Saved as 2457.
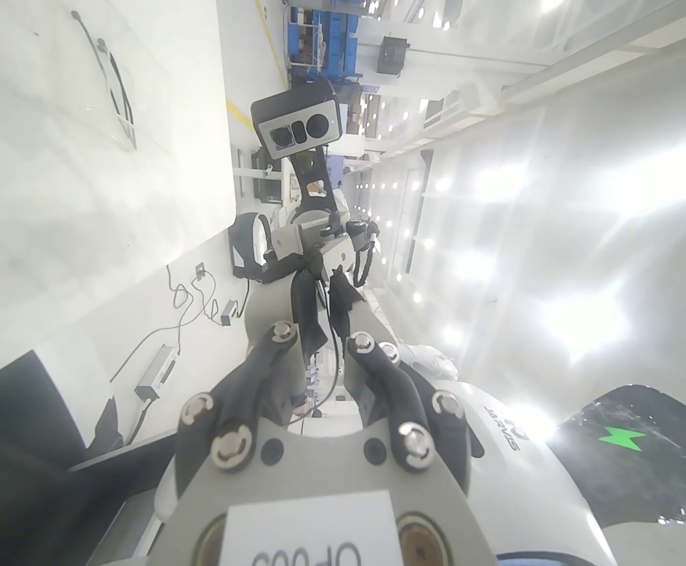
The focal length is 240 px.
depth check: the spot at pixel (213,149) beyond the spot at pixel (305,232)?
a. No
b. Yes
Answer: b
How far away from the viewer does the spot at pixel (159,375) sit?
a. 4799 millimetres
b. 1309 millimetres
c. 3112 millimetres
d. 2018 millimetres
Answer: b
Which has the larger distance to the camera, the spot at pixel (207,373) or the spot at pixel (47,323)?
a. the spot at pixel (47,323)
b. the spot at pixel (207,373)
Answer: b
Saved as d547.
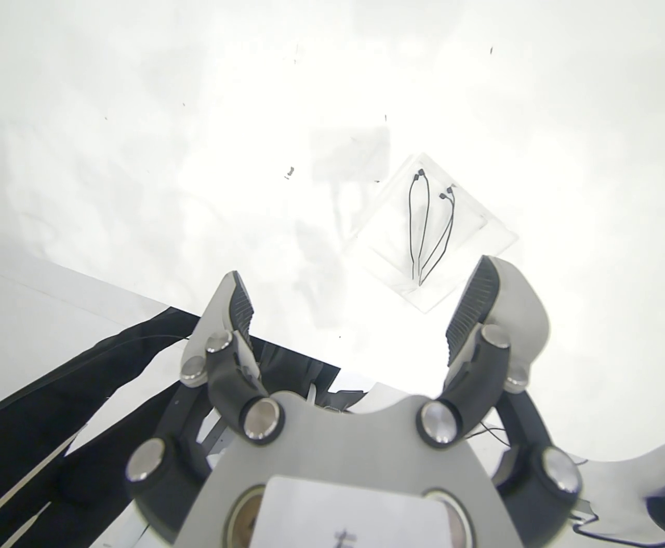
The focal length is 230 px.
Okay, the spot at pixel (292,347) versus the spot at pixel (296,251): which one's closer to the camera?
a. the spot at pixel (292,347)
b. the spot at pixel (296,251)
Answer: b
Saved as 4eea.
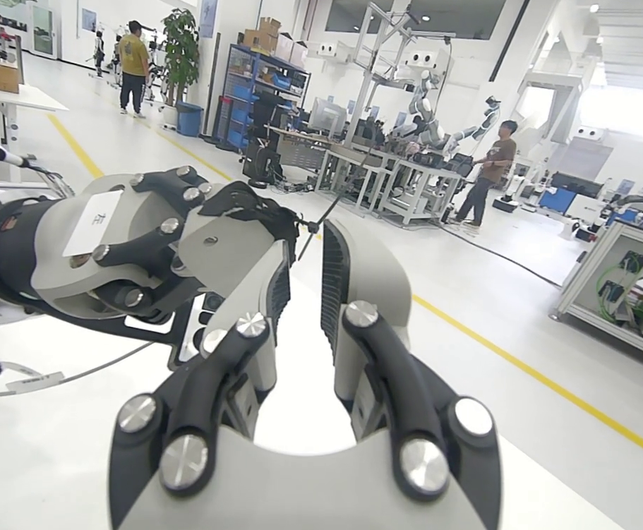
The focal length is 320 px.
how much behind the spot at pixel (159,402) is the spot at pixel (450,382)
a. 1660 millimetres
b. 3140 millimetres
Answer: a
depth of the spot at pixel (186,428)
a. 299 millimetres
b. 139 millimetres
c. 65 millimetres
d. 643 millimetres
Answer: c
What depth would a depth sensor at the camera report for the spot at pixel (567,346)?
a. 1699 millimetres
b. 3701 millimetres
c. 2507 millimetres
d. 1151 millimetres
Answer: c
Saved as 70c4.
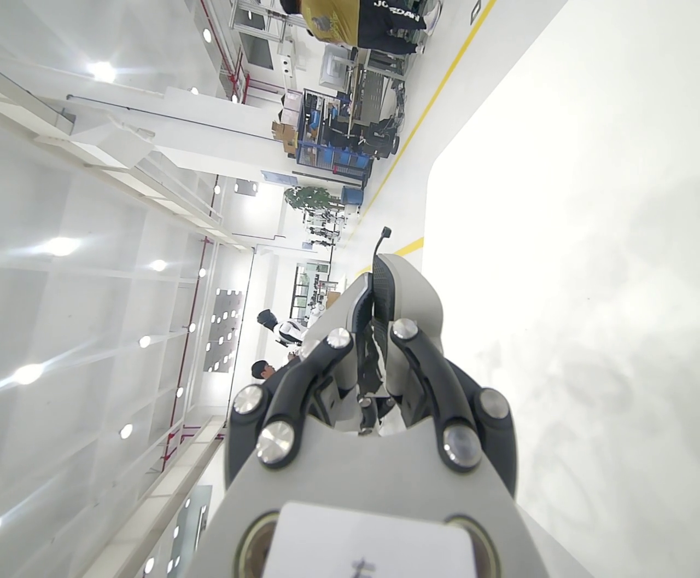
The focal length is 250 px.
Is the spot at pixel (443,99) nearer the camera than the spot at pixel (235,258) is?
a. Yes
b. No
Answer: a
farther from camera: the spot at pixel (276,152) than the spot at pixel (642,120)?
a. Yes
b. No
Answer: a
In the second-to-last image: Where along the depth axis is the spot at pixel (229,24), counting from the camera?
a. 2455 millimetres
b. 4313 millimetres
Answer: b
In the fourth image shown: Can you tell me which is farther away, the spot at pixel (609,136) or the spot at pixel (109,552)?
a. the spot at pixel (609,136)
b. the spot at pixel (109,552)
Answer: b
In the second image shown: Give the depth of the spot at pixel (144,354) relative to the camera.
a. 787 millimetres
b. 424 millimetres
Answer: a
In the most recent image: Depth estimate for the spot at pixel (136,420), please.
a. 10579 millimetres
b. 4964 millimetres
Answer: b
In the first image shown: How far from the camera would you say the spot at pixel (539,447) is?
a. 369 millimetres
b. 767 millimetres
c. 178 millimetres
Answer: a
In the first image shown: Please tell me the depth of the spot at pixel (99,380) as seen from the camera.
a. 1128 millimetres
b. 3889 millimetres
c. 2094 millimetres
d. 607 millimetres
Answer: d
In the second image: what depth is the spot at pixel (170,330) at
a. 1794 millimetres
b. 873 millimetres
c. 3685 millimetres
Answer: b
